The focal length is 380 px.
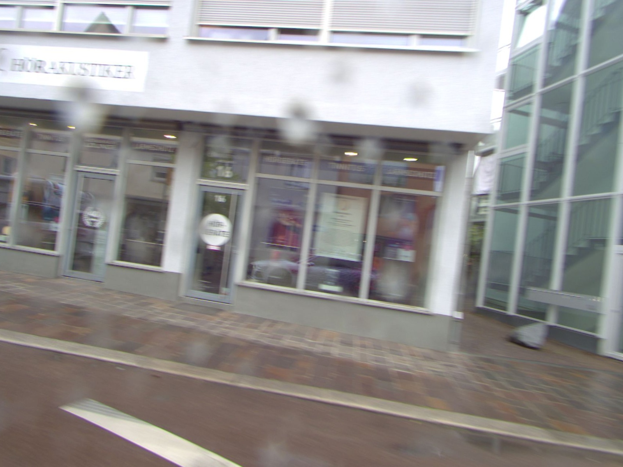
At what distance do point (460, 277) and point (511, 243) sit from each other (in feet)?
26.6

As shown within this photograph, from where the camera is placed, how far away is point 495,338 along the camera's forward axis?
8.64m

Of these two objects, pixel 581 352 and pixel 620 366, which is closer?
pixel 620 366

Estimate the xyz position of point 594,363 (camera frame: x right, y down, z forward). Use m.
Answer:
(5.35, 2.39, 7.56)

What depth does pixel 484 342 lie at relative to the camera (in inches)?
317

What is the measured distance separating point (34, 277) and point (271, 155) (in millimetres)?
5440

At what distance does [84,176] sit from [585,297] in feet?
36.0

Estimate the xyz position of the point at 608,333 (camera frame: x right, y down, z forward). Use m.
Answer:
(6.18, 2.02, 8.36)

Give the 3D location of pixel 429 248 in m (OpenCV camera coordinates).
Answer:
(2.36, 0.28, 7.84)

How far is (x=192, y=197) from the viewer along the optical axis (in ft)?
24.5

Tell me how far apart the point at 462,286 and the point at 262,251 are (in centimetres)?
582

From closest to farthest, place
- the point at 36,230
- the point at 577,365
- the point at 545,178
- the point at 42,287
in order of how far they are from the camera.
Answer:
1. the point at 42,287
2. the point at 577,365
3. the point at 36,230
4. the point at 545,178

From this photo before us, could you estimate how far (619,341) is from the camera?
827 centimetres

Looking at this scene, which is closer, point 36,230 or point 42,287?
point 42,287

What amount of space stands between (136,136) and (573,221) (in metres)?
11.4

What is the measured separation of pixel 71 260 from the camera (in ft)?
24.9

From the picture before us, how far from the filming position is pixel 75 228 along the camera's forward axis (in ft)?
24.8

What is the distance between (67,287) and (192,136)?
3670 mm

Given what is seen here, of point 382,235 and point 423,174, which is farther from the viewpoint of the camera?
point 382,235

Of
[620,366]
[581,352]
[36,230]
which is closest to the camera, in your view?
[620,366]

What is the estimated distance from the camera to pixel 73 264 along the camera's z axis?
300 inches

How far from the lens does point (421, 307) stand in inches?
303

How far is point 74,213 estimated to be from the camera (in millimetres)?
7719
